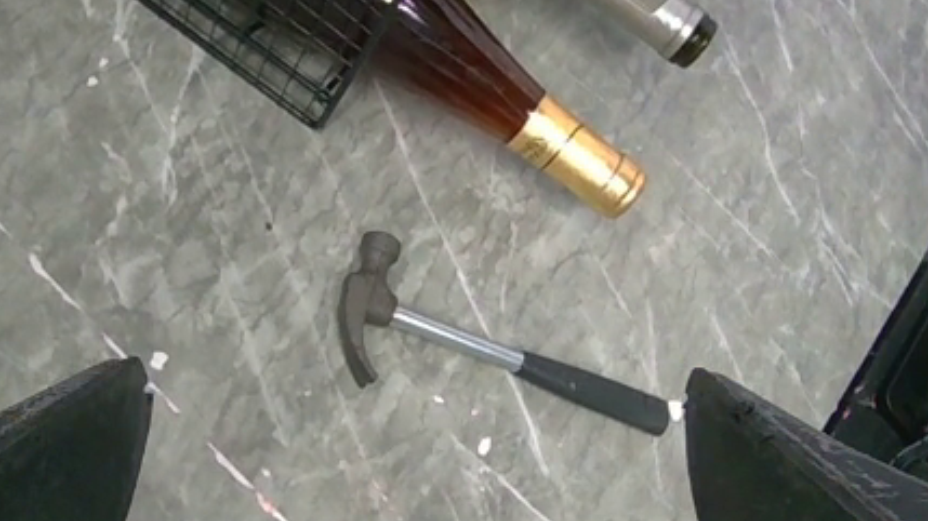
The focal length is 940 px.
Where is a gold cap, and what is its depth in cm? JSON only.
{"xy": [559, 143], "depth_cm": 41.5}
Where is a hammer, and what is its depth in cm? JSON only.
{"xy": [617, 401], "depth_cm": 43.5}
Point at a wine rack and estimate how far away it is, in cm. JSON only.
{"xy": [241, 33], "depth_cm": 40.7}
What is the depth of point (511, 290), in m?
0.441
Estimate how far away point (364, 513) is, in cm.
38.0
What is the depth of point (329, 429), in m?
0.385
